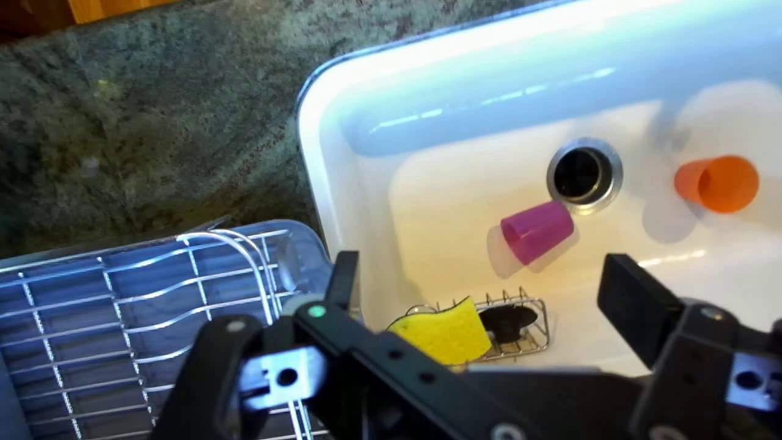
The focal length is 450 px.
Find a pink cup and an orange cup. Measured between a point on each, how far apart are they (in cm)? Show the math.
Pink cup: pixel (539, 227), depth ≈ 62.8 cm
Orange cup: pixel (718, 181), depth ≈ 59.1 cm
Difference across the image ≈ 23.2 cm
Depth difference = 62.8 - 59.1 = 3.7 cm
Straight-line distance = sqrt(difference across the image^2 + depth difference^2) = sqrt(23.2^2 + 3.7^2) = 23.5 cm
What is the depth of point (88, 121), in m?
0.46
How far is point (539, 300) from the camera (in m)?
0.56
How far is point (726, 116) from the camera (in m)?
0.63
